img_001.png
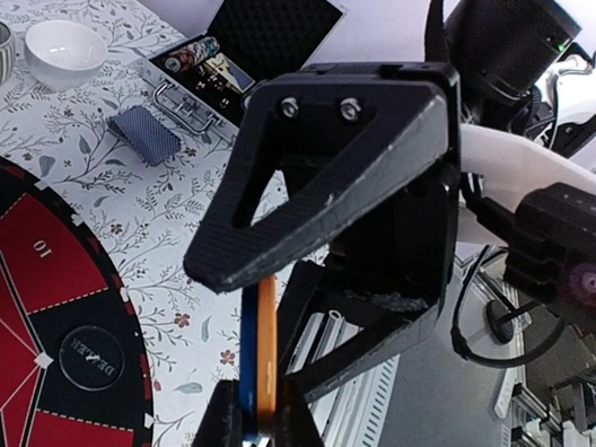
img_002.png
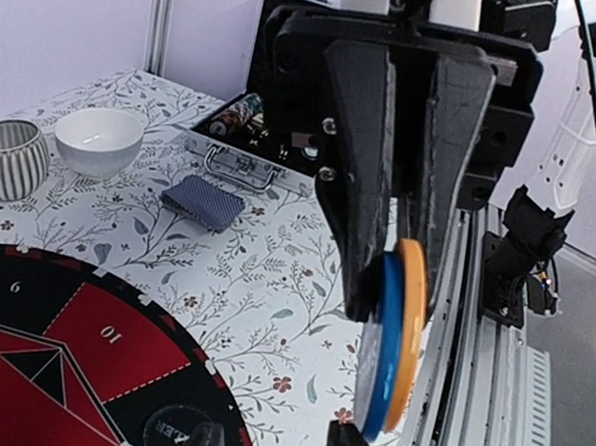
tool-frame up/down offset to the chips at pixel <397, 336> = up: 0.030 metres
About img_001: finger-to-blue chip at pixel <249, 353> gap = 0.023 metres
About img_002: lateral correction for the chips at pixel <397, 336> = right
